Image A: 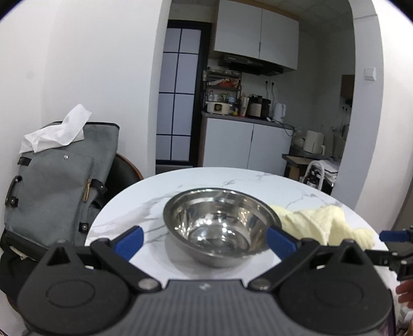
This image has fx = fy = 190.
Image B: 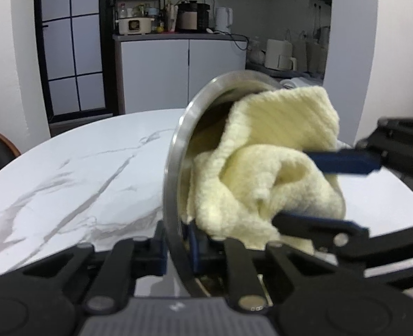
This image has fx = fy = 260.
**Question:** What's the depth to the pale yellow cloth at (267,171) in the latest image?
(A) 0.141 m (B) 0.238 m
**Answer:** (A)

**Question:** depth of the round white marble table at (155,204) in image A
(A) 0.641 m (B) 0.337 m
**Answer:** (B)

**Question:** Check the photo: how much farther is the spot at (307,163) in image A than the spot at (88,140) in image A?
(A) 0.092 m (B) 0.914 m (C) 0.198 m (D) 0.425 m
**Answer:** (B)

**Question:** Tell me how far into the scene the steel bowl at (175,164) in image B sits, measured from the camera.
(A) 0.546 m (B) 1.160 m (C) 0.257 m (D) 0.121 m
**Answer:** (D)

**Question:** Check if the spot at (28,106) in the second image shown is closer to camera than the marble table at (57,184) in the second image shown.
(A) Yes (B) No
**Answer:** (B)

